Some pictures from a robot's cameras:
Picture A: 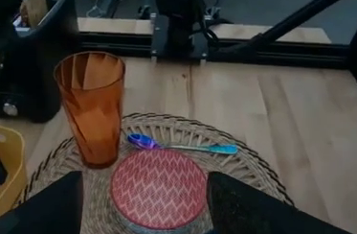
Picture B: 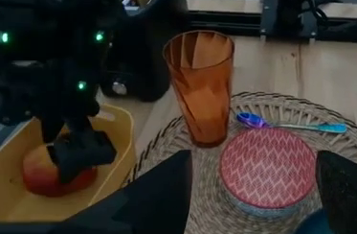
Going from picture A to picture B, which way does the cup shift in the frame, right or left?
Right

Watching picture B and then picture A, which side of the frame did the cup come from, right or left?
Right

